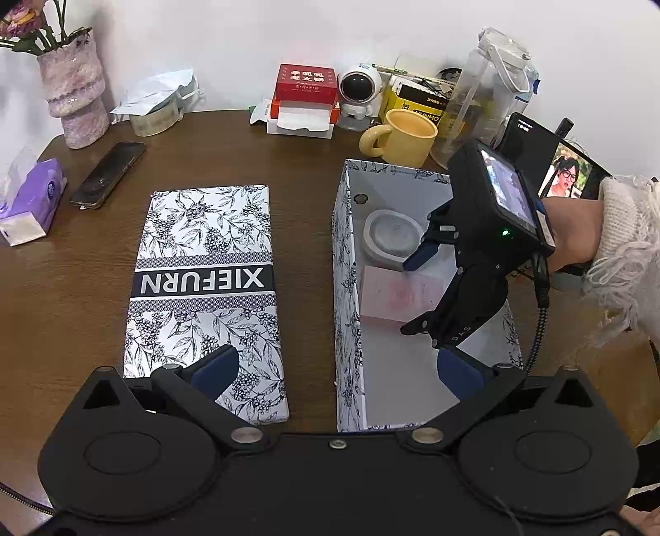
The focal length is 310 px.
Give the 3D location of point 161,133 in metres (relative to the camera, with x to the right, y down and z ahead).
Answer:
(-0.319, -0.254, 0.453)

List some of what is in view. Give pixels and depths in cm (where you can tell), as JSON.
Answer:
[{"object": "open floral box", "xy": [350, 289], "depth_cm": 25.6}, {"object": "yellow mug", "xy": [406, 136], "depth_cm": 43.9}, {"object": "tissue pack", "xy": [31, 202]}, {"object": "pink eyeshadow palette box", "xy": [391, 294], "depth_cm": 34.4}, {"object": "phone", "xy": [108, 175], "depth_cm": 37.0}, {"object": "red carton", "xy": [305, 87], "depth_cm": 42.8}]

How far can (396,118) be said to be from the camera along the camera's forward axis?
0.473 meters

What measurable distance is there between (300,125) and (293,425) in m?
0.429

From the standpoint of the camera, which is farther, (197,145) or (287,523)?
(197,145)

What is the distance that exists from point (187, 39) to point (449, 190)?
0.512m

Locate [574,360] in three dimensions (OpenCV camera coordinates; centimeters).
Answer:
(37.2, 13.7, 36.6)

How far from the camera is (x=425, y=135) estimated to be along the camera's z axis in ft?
1.553

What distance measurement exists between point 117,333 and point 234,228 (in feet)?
0.587

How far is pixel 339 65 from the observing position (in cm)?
47.9

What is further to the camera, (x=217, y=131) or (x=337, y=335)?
(x=217, y=131)

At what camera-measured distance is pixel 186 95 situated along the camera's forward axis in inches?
17.76

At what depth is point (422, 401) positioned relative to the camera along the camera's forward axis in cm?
29.2

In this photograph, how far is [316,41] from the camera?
432mm

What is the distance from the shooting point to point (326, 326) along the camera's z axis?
1.061ft

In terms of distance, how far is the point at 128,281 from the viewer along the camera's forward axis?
304 millimetres

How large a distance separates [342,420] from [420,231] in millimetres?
250

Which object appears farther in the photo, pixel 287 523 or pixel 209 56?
pixel 209 56
